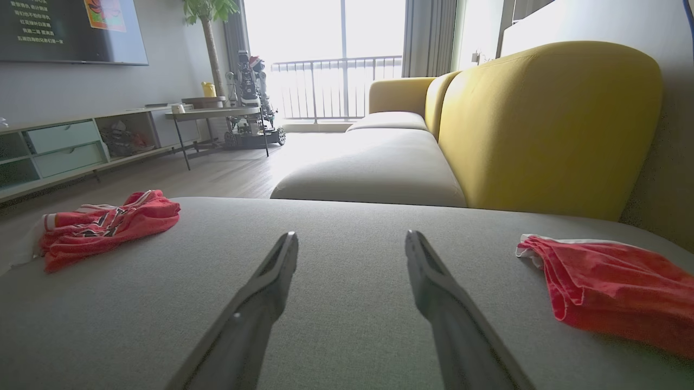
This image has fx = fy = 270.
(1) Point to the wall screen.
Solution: 70,30
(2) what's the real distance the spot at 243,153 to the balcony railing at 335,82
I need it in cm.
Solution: 172 cm
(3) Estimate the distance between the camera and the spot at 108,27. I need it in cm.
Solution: 206 cm
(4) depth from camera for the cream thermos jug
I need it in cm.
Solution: not in frame
